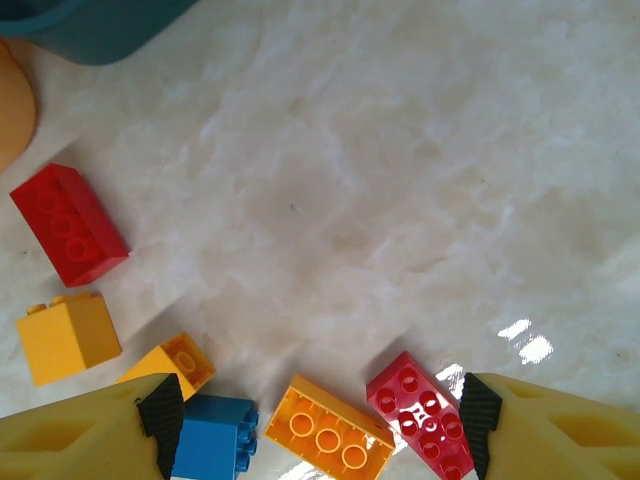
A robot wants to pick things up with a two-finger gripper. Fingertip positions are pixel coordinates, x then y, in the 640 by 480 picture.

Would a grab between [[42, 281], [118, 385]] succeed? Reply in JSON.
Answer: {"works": true}

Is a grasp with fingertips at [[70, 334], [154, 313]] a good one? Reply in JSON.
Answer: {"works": false, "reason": "finger_hits_object"}

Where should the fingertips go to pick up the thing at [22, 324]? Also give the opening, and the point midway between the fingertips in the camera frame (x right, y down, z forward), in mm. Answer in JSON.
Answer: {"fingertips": [[78, 256], [84, 406]], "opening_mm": 90, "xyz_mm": [-142, 52, 233]}

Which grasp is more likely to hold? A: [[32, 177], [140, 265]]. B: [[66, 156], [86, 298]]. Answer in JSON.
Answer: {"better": "A", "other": "blocked"}

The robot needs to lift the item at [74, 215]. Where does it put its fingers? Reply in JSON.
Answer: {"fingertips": [[32, 254], [124, 186]]}

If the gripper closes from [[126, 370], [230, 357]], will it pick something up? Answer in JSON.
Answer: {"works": true}

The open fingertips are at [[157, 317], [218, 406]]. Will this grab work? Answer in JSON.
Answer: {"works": false, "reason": "blocked"}

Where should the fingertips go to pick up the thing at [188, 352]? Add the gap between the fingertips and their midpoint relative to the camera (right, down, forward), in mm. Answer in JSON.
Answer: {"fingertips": [[147, 389], [213, 337]], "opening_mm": 51, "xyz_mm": [-82, 69, 227]}

